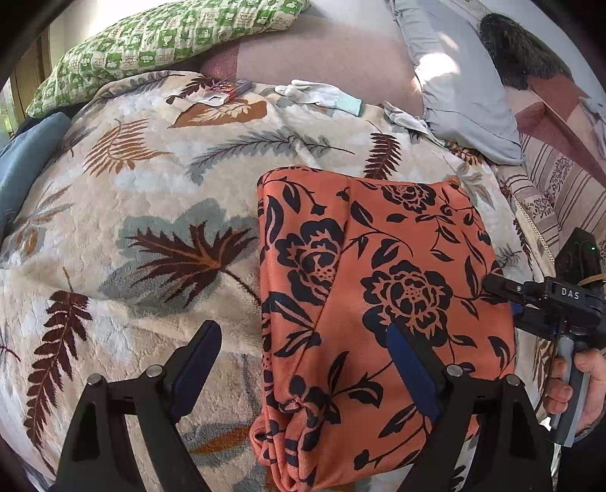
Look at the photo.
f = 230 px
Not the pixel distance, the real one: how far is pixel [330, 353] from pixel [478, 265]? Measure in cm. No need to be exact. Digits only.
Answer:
18
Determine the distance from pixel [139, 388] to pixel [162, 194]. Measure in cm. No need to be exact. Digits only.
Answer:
21
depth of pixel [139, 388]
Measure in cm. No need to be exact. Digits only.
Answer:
6
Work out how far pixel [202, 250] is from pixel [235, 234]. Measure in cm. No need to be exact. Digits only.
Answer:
3
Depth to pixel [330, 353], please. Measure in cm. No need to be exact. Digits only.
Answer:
12
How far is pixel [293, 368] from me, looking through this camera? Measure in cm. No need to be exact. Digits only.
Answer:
11
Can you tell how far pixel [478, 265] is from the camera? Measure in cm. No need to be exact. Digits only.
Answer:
18
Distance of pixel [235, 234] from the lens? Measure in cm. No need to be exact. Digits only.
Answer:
20
